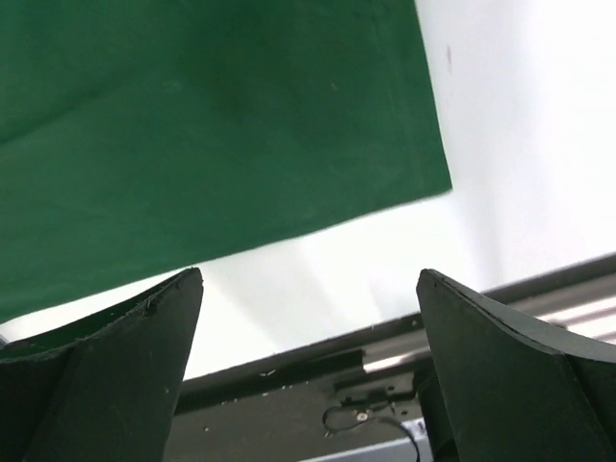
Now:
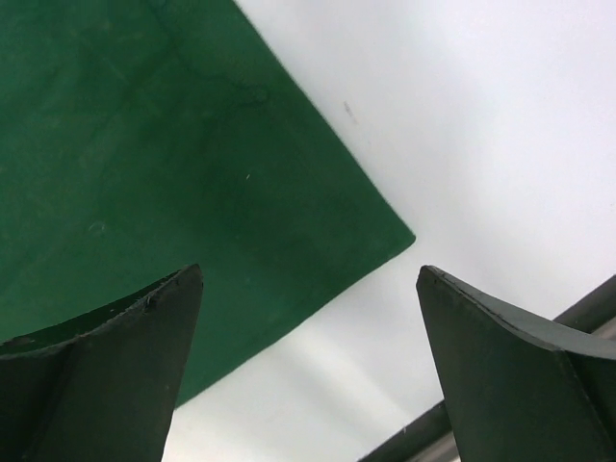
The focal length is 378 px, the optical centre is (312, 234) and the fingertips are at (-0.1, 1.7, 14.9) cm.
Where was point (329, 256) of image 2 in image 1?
[375, 180]
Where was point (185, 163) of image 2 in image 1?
[279, 51]
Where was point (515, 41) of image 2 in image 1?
out of view
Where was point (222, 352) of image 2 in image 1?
[252, 231]
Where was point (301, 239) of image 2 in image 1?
[358, 158]
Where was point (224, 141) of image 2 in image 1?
[325, 44]
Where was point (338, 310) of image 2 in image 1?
[361, 226]
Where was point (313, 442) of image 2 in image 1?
[297, 317]
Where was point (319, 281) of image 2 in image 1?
[356, 198]
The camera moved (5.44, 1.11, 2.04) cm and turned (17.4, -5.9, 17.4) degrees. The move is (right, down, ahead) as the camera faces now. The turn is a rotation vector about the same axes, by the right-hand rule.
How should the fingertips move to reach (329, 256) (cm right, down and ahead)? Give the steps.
Match in image 1: (375, 180)
Lens distortion: small
Corrected for the turn = (375, 180) rotated by (-17.4, 5.9, -17.4) degrees = (413, 271)
Disparity in x = 413 - 329 = 84 px
Pixels from centre = 413 - 312 = 101 px
Depth = (focal length × move right - pixels from centre × move ahead) / disparity = (378 × 5.44 - 101 × 2.04) / 84 = (2056.32 - 206.04) / 84 = 1850.28 / 84 = 22.0 cm
Right of the camera = (x - centre x) × depth / focal length = (329 - 312) × 22.0 / 378 = 1.0 cm
Down from the camera = (y - centre y) × depth / focal length = (256 - 234) × 22.0 / 378 = 1.3 cm
From the fingertips = (right, down, depth) - fingertips = (1.0, 1.3, 22.0) - (-0.1, 1.7, 14.9) = (1.1, -0.4, 7.1) cm
Is that point where the fingertips would close? no
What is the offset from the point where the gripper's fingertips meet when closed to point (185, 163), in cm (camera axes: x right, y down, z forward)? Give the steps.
Match in image 1: (279, 51)
Lens distortion: small
Corrected for the turn = (279, 51) rotated by (-17.4, 5.9, -17.4) degrees = (287, 188)
Disparity in x = 287 - 185 = 102 px
Pixels from centre = 287 - 312 = -25 px
Depth = (focal length × move right - pixels from centre × move ahead) / disparity = (378 × 5.44 - (-25) × 2.04) / 102 = (2056.32 - (-51)) / 102 = 2107.32 / 102 = 20.7 cm
Right of the camera = (x - centre x) × depth / focal length = (185 - 312) × 20.7 / 378 = -7.0 cm
Down from the camera = (y - centre y) × depth / focal length = (163 - 234) × 20.7 / 378 = -3.9 cm
From the fingertips = (right, down, depth) - fingertips = (-7.0, -3.9, 20.7) - (-0.1, 1.7, 14.9) = (-6.9, -5.6, 5.8) cm
Is that point where the fingertips would close? no
